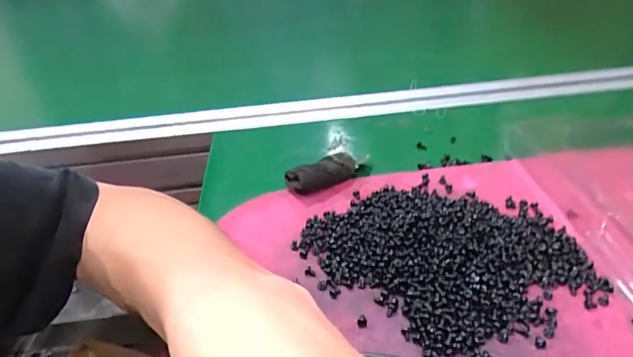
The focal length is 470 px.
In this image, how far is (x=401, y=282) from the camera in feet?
0.839

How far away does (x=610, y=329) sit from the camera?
0.759 feet

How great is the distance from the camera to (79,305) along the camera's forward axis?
3.606 feet

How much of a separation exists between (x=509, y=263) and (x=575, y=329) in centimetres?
4.4

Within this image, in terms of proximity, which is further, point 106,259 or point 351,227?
point 351,227

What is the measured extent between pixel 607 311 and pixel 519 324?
47 mm

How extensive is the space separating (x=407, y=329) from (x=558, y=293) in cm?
8.5

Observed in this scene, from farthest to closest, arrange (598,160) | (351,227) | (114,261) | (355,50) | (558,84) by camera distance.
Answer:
(355,50) > (558,84) > (598,160) > (351,227) > (114,261)

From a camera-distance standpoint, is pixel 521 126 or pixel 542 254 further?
pixel 521 126

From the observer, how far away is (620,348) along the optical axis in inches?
8.83

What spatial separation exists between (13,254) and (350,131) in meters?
0.257

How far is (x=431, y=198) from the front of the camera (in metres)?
0.305

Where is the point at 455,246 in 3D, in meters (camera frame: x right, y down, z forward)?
(0.077, 0.038, 0.261)

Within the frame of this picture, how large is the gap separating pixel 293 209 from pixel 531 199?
0.508 feet

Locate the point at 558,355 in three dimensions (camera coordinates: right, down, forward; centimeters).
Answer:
(11.5, 8.4, 22.5)

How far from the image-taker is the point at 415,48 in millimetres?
521

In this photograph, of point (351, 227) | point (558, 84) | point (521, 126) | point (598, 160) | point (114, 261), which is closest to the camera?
point (114, 261)

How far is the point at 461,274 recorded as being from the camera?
0.251 meters

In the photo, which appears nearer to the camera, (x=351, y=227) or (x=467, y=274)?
(x=467, y=274)

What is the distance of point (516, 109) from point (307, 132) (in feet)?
0.594

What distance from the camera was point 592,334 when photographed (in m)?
0.230

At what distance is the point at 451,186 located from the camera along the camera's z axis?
0.318 m

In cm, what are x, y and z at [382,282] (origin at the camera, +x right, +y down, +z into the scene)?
(3.6, 5.7, 26.0)
